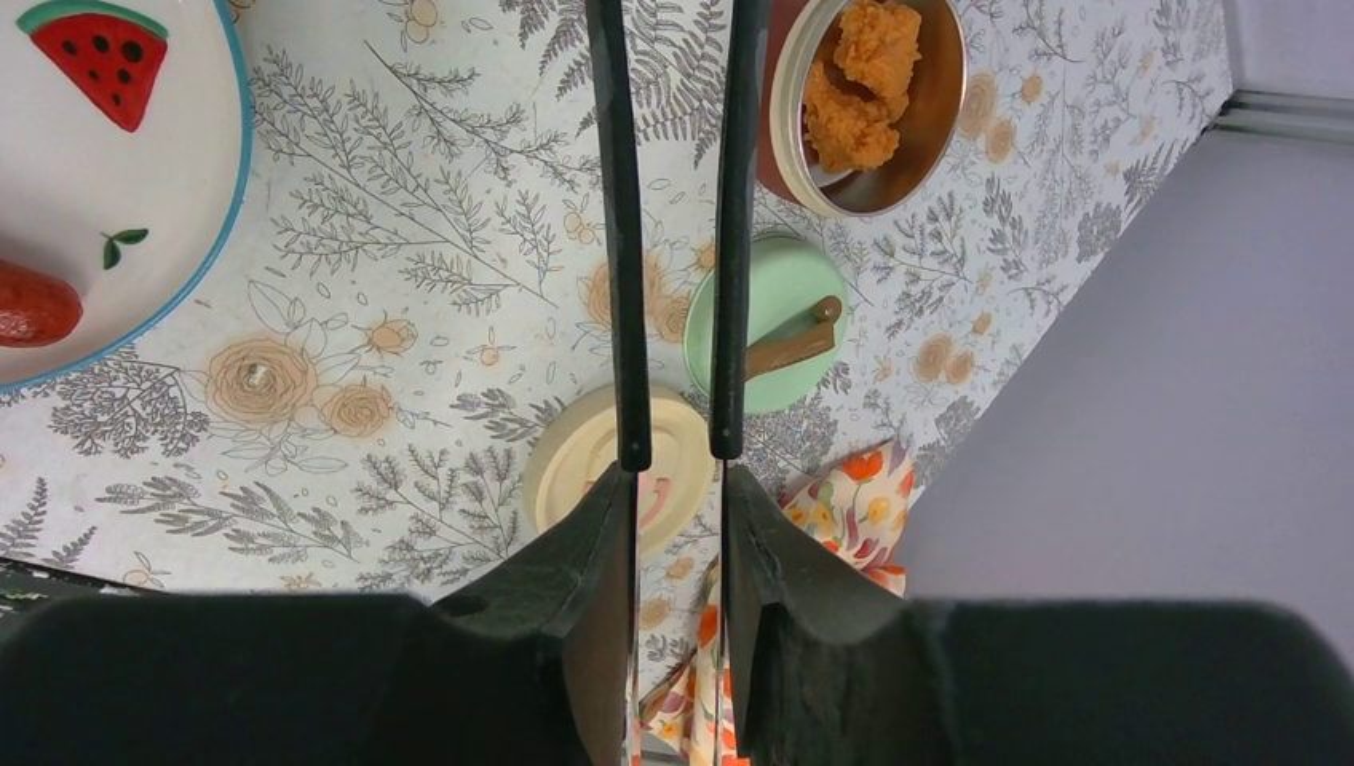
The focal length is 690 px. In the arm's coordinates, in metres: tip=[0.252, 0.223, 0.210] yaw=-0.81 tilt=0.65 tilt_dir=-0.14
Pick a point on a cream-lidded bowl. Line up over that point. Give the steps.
Cream-lidded bowl: pixel (858, 192)
Going straight down, the gripper lands at: (447, 245)
Error right in the picture ≈ 0.206 m
Error up in the picture ≈ 0.006 m
Picture right, in the arm's axes = (cos(yaw), sin(yaw)) = (cos(-0.81), sin(-0.81)) = (0.689, -0.724)
Picture up, in the arm's axes = (-sin(yaw), cos(yaw)) = (0.724, 0.689)
Move = error right × picture right + error up × picture up = 0.206 × (0.689, -0.724) + 0.006 × (0.724, 0.689) = (0.146, -0.145) m
New position = tip + move = (0.252, 0.223) + (0.146, -0.145) = (0.398, 0.078) m
Distance to move = √(0.146² + (-0.145)²) = 0.206 m
Already lined up (within 0.02 m)? 0.206 ≥ 0.02, so no
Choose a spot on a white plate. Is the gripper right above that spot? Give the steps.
White plate: pixel (101, 179)
Going straight down, the gripper lands at: (447, 245)
Error right in the picture ≈ -0.111 m
Error up in the picture ≈ 0.043 m
Picture right, in the arm's axes = (cos(yaw), sin(yaw)) = (cos(-0.81), sin(-0.81)) = (0.689, -0.724)
Picture up, in the arm's axes = (-sin(yaw), cos(yaw)) = (0.724, 0.689)
Move = error right × picture right + error up × picture up = -0.111 × (0.689, -0.724) + 0.043 × (0.724, 0.689) = (-0.045, 0.110) m
New position = tip + move = (0.252, 0.223) + (-0.045, 0.110) = (0.207, 0.333) m
Distance to move = √((-0.045)² + 0.110²) = 0.119 m
Lined up (within 0.02 m)? 0.119 ≥ 0.02, so no
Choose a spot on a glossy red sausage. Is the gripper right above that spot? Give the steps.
Glossy red sausage: pixel (40, 302)
Going straight down, the gripper lands at: (447, 245)
Error right in the picture ≈ -0.135 m
Error up in the picture ≈ 0.011 m, after correcting for the viewing angle (in raw pixels, the point is below the landing spot)
Picture right, in the arm's axes = (cos(yaw), sin(yaw)) = (cos(-0.81), sin(-0.81)) = (0.689, -0.724)
Picture up, in the arm's axes = (-sin(yaw), cos(yaw)) = (0.724, 0.689)
Move = error right × picture right + error up × picture up = -0.135 × (0.689, -0.724) + 0.011 × (0.724, 0.689) = (-0.085, 0.105) m
New position = tip + move = (0.252, 0.223) + (-0.085, 0.105) = (0.167, 0.328) m
Distance to move = √((-0.085)² + 0.105²) = 0.135 m
Lined up (within 0.02 m)? 0.135 ≥ 0.02, so no
